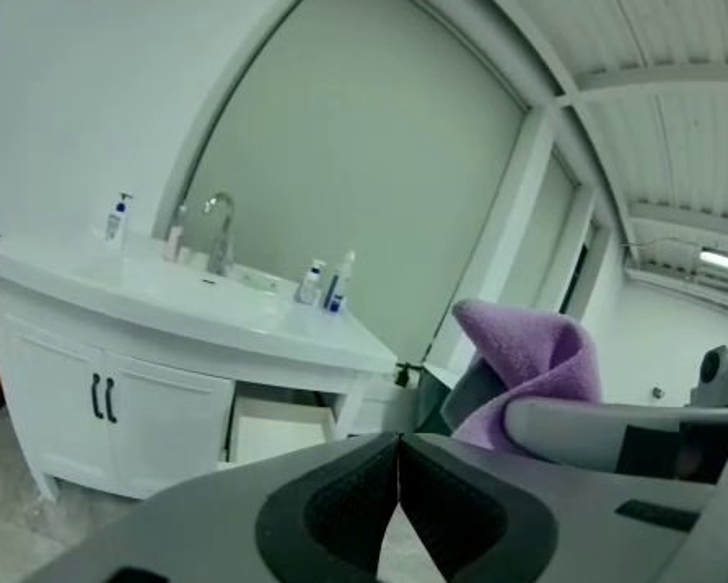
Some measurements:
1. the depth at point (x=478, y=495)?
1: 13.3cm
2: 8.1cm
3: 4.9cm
3
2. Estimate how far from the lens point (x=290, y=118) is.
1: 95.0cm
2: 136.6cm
1
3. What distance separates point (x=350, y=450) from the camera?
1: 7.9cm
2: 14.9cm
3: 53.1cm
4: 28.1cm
1
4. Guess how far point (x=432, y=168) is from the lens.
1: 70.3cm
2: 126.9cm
2
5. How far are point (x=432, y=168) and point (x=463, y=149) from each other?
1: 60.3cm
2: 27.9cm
2
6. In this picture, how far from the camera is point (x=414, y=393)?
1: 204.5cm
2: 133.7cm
2
